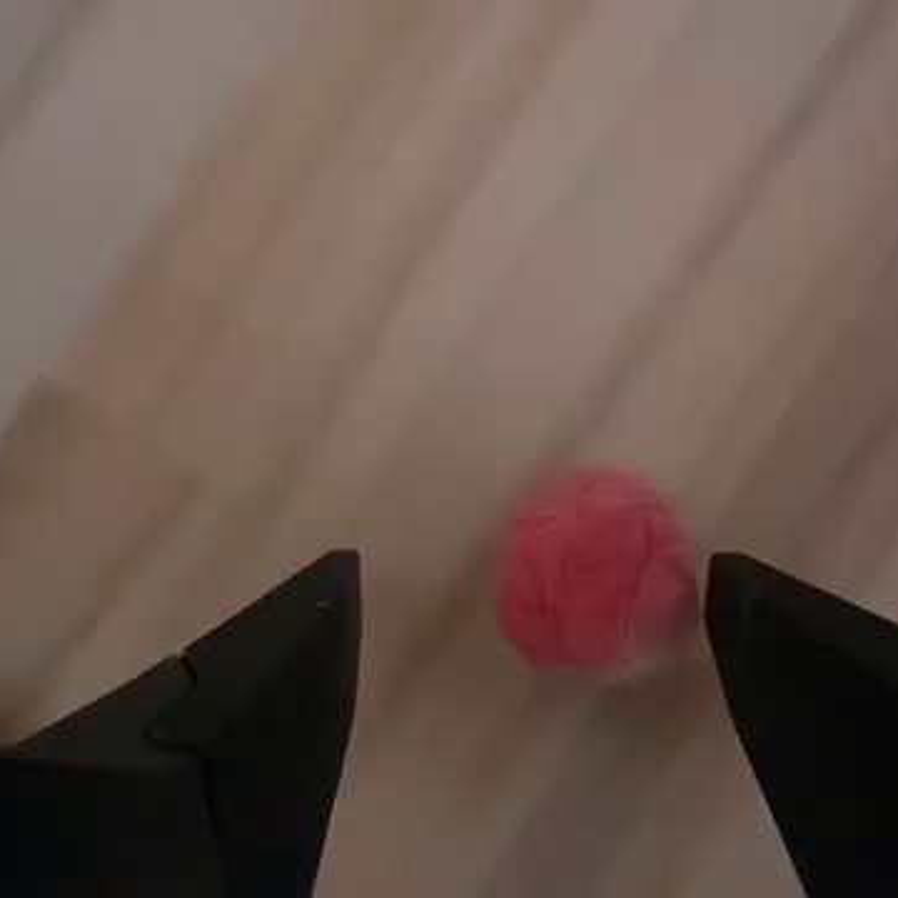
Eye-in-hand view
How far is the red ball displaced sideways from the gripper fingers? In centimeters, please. 0.7 cm to the right
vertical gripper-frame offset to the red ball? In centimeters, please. 0.6 cm up
